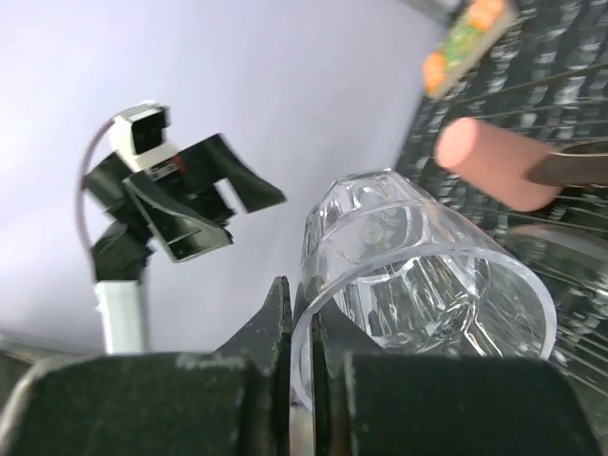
depth from camera for the surface at column 101, row 142
Give it in cm. Number only.
75.1
What distance is the surface at column 446, row 294 from the camera at? Give it in cm. Number only.
14.5
Tell me the distance from the viewpoint to the surface at column 278, row 337. Give it in cm. Number only.
8.6
